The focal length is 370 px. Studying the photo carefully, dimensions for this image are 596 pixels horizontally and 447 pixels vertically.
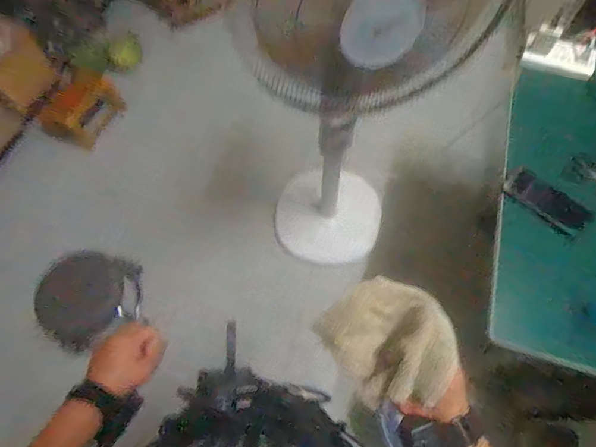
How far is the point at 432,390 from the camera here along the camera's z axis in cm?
35.7

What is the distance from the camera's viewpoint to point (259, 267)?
1.469 meters

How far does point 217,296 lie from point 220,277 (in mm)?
79

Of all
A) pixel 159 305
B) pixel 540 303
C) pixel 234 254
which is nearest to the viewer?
pixel 540 303

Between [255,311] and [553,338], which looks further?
[255,311]

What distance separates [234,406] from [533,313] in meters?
0.825

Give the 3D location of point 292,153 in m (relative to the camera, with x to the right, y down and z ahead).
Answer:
(-0.019, -0.236, 1.256)

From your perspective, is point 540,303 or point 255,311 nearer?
point 540,303

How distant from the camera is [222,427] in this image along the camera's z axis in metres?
0.417

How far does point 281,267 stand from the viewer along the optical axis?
4.885 ft

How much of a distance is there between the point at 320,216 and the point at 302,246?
5.56 inches

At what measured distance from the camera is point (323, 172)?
132.7 cm

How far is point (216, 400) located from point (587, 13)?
1850 mm

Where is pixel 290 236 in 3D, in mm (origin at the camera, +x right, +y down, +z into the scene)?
(-29, 52, 1448)

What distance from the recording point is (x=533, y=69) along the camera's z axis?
0.924 m

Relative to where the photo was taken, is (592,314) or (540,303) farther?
(540,303)

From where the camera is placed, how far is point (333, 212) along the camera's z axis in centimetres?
145.2

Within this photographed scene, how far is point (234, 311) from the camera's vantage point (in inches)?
58.37

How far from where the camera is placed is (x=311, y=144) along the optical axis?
4.114 ft

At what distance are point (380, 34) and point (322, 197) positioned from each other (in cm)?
79.3

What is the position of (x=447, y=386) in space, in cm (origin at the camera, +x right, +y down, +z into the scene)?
(14.0, 15.3, 35.1)

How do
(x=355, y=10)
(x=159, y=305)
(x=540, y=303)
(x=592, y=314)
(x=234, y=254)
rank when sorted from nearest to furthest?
(x=355, y=10)
(x=592, y=314)
(x=540, y=303)
(x=159, y=305)
(x=234, y=254)

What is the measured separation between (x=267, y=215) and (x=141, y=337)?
0.885 metres
